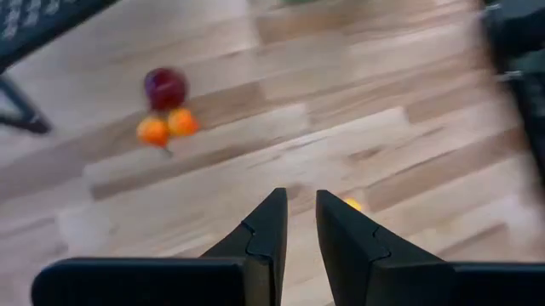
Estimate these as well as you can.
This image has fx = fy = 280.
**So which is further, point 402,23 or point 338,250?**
point 402,23

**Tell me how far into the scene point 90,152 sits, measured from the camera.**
roughly 12.4in

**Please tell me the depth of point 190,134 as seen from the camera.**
roughly 13.4in

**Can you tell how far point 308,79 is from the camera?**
roughly 15.0in

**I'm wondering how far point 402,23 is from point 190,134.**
roughly 14.0in

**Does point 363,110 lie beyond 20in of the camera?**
no

